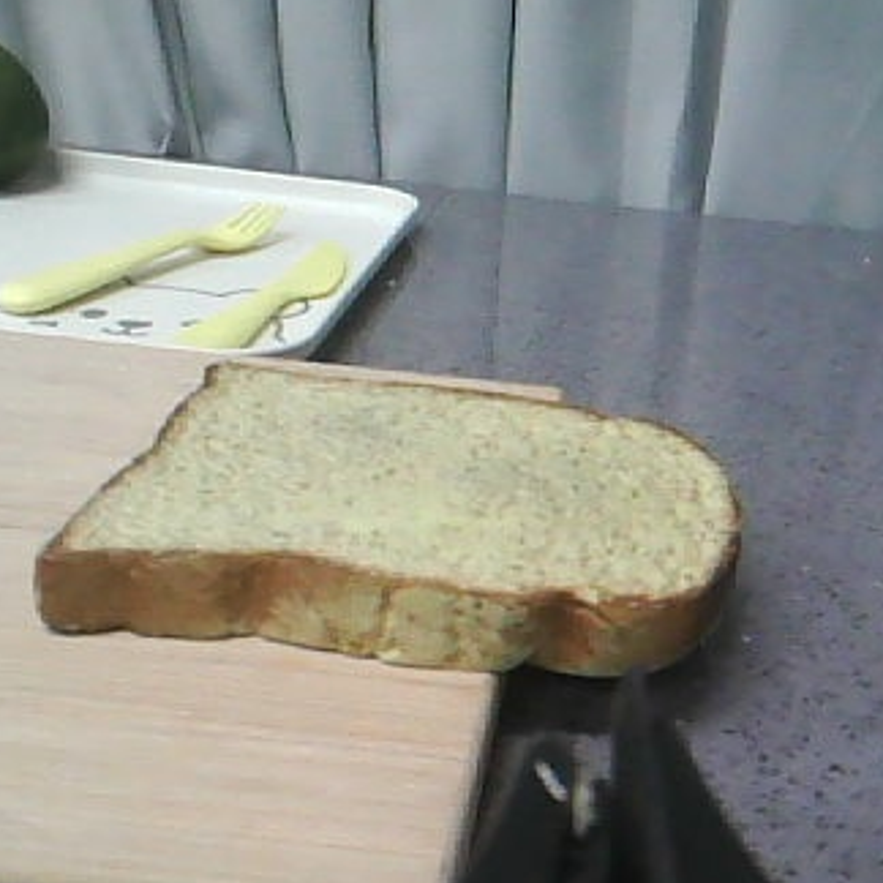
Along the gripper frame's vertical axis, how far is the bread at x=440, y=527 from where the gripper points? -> Down by 1.7 in
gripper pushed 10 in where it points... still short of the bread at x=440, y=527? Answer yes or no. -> No
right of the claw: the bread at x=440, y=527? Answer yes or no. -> No
